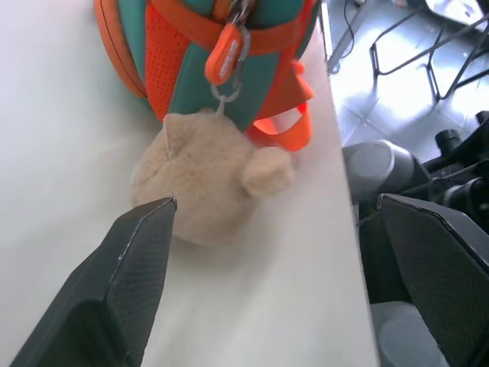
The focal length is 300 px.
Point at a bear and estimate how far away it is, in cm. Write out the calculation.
Pixel: (202, 180)
Edges: (150, 144), (253, 208)
Apparent span = √((253 - 150)² + (208 - 144)²) = 121 px
Actual span ≈ 6.6 cm
Depth = focal length · actual span / apparent span = 300 · 6.6 / 121 = 16.4 cm
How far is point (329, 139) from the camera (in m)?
0.305
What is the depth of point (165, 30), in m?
0.143
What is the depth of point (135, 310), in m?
0.068
